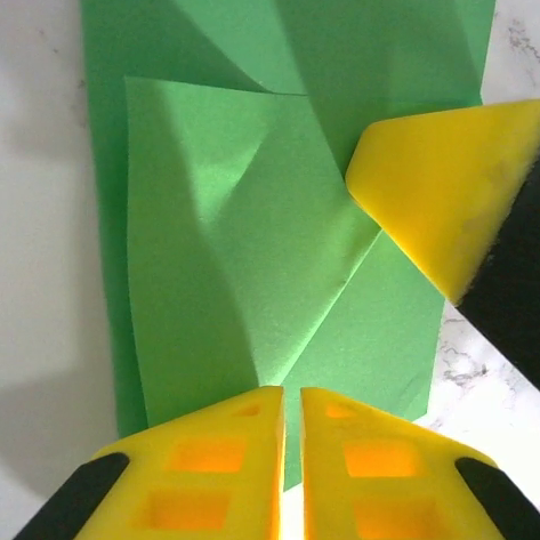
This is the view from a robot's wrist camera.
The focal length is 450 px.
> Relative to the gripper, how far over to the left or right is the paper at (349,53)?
right 1.1 centimetres
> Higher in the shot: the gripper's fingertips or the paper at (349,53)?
the paper at (349,53)
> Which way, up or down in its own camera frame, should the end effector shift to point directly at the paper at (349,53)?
up
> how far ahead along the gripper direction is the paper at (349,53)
3.2 centimetres
